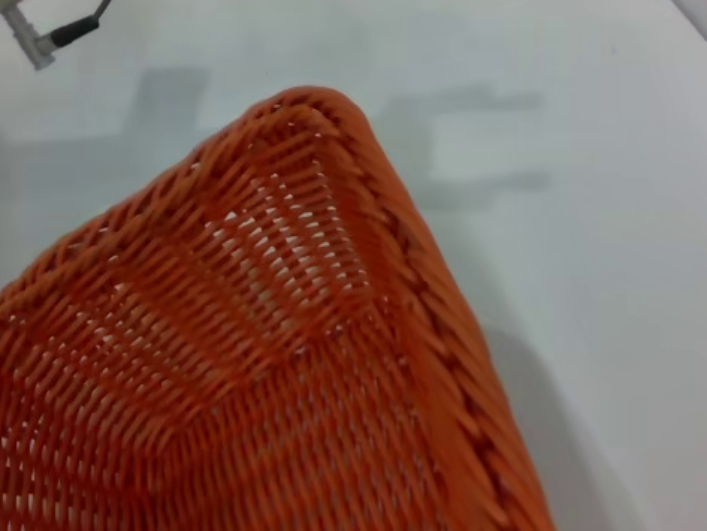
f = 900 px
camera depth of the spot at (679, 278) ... 44.9 centimetres
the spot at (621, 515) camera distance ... 37.2 centimetres
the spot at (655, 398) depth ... 40.6 centimetres
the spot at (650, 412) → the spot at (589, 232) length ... 10.6 centimetres
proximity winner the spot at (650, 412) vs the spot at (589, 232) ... the spot at (650, 412)
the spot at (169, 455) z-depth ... 42.2 centimetres
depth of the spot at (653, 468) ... 38.5 centimetres
